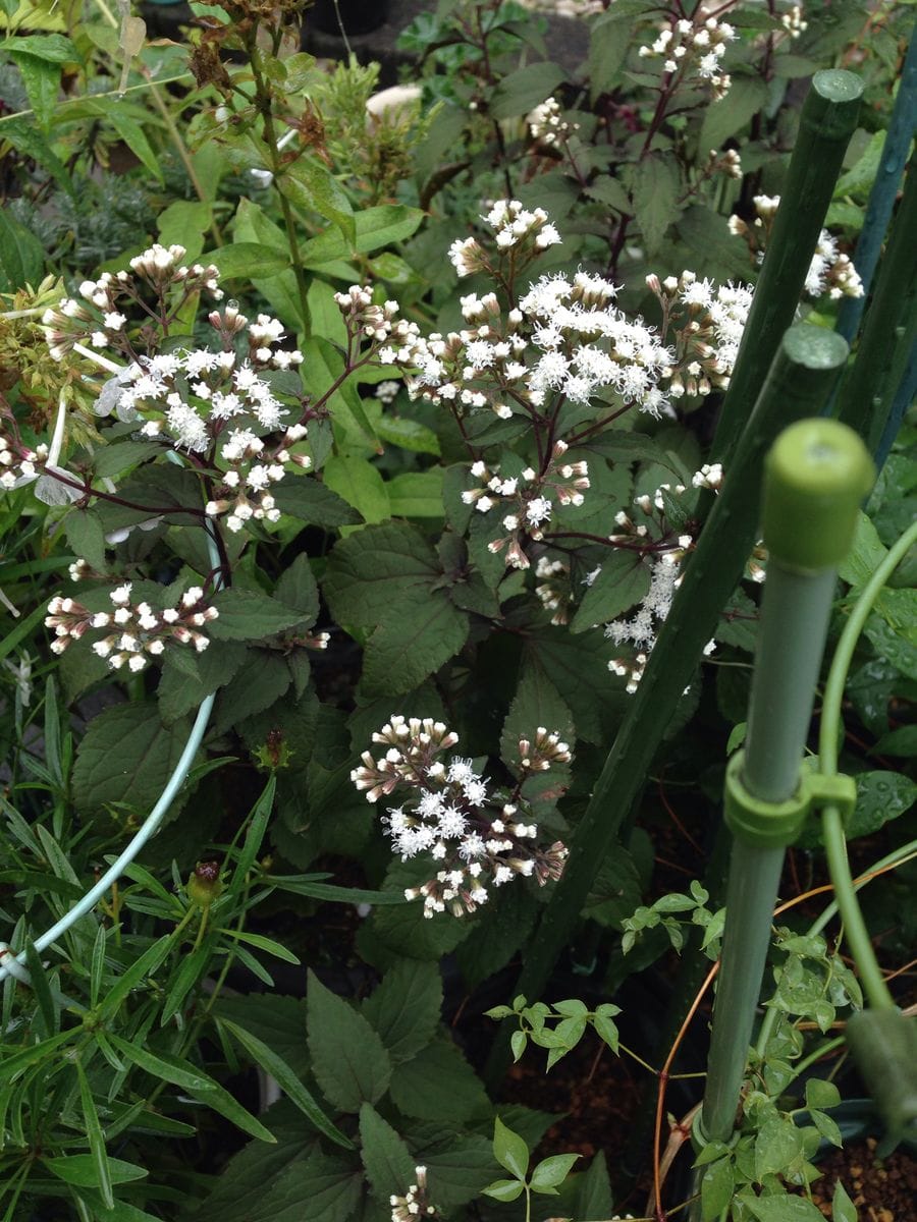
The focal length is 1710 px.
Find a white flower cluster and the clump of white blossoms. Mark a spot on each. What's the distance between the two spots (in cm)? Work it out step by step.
White flower cluster: pixel (545, 352), depth ≈ 61.0 cm
Clump of white blossoms: pixel (659, 573), depth ≈ 63.1 cm
Difference in the image plane ≈ 8.9 cm
Depth difference = 63.1 − 61.0 = 2.1 cm
Total distance = √(difference in the image plane² + depth difference²) = √(8.9² + 2.1²) = 9.1 cm
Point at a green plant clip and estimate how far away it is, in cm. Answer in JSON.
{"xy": [783, 813], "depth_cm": 41.0}
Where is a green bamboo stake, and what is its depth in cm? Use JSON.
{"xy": [683, 643], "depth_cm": 52.2}
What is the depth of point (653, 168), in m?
0.781
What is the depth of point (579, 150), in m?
0.801
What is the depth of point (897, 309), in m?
0.559
